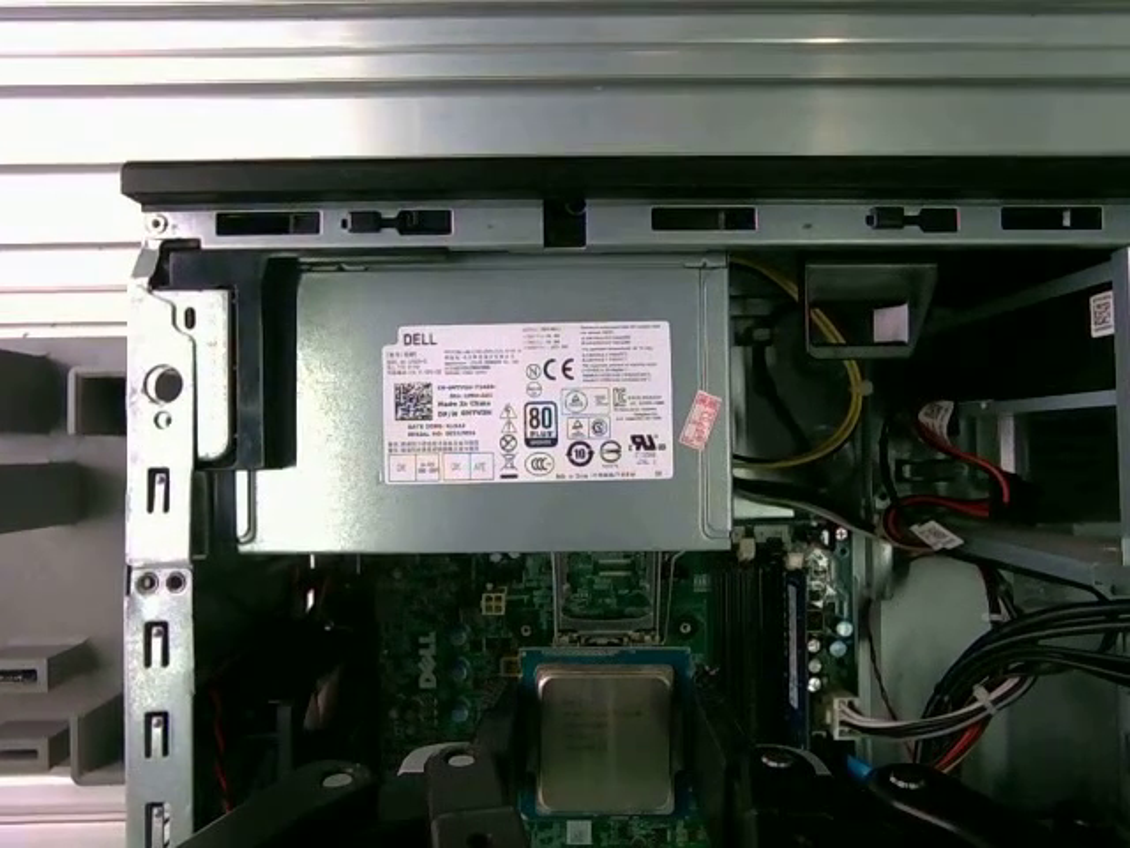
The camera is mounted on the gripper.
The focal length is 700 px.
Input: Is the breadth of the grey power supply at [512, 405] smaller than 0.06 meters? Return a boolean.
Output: false
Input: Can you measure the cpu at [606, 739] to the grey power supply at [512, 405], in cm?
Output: Estimated: 8.6 centimeters.
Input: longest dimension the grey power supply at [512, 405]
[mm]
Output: 116 millimeters.
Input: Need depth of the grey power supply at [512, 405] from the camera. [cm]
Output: Somewhere near 18.8 centimeters.
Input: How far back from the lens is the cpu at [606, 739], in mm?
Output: It's about 145 millimeters away.
